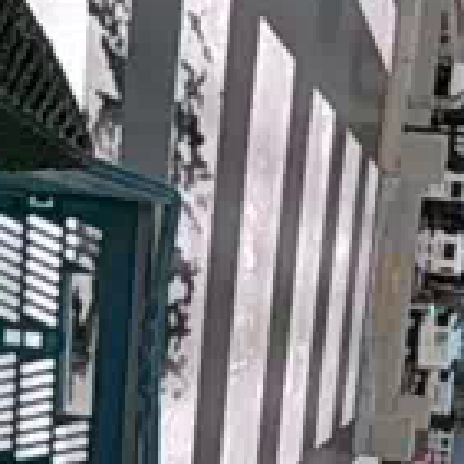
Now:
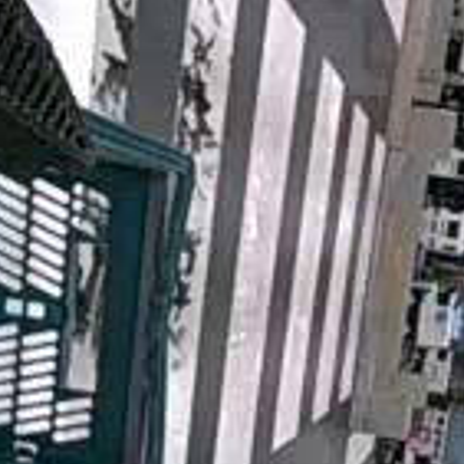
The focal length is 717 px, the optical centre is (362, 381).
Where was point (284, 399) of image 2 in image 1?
[287, 426]
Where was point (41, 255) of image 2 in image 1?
[36, 286]
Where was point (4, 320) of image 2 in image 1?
[3, 350]
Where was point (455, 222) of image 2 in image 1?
[451, 243]
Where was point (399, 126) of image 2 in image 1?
[392, 152]
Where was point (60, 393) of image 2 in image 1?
[58, 418]
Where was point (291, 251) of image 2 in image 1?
[288, 278]
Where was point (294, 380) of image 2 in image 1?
[296, 406]
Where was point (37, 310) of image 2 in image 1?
[34, 340]
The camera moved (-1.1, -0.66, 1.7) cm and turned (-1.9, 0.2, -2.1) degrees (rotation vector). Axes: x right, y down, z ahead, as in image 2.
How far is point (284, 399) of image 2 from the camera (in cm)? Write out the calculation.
In image 1: (287, 426)
Lens distortion: small
With the camera's turn undone = (287, 426) rotated by (1.9, -0.2, 2.1) degrees = (283, 399)
Shift in x = 283 − 284 = -1 px, too small to triangulate
Depth by eye ≈ 427.7 cm
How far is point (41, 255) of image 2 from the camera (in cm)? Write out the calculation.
In image 1: (36, 286)
Lens distortion: small
With the camera's turn undone = (36, 286) rotated by (1.9, -0.2, 2.1) degrees = (35, 249)
Shift in x = 35 − 41 = -6 px, too small to triangulate
Depth by eye ≈ 43.4 cm
